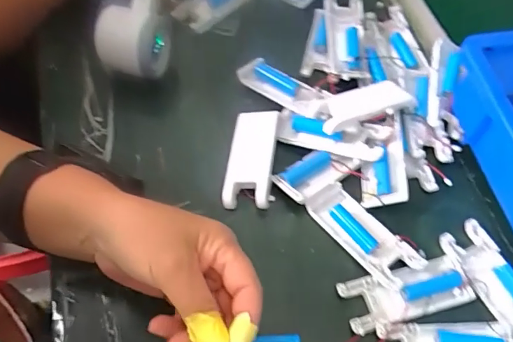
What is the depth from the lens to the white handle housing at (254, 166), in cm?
40.0
